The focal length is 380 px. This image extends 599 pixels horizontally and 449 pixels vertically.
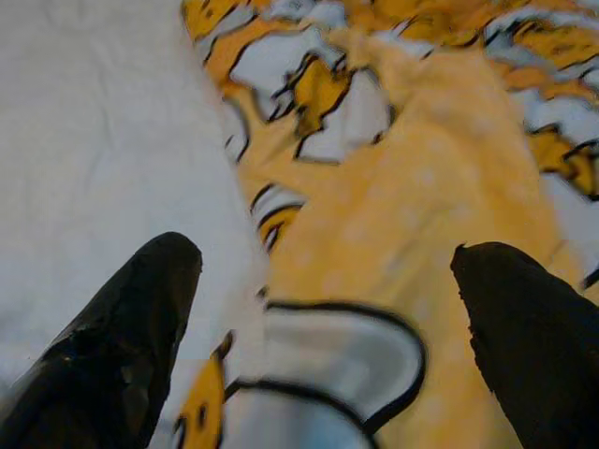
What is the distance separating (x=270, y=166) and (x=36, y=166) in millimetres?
254

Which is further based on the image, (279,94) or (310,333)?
(279,94)

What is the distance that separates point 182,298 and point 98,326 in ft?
0.088

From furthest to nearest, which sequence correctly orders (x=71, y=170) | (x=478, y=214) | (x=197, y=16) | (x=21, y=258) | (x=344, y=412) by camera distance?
(x=197, y=16)
(x=71, y=170)
(x=21, y=258)
(x=478, y=214)
(x=344, y=412)

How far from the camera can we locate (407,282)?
6.77 inches

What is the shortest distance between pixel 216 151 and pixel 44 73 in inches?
13.20

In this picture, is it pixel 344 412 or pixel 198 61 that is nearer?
pixel 344 412

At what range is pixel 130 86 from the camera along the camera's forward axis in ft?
1.603

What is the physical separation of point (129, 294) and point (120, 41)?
637 mm

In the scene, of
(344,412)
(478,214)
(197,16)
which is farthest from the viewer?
(197,16)

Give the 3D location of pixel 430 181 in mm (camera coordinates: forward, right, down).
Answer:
(199, 71, -21)

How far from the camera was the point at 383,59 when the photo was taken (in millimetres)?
342

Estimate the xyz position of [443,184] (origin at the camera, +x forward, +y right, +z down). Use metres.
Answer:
(0.197, 0.077, -0.019)

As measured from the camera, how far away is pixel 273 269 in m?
0.224

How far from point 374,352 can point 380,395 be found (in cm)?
1.7

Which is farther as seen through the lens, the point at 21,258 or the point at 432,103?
the point at 21,258

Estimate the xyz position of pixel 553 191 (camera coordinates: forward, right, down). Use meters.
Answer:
(0.293, 0.201, -0.023)

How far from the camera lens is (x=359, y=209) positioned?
208 millimetres

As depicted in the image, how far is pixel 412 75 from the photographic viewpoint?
0.297 metres

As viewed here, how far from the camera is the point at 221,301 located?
0.890ft

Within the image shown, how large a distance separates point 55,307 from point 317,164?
22.9 cm

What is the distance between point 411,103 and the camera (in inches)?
9.75

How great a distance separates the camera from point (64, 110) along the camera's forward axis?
461 millimetres
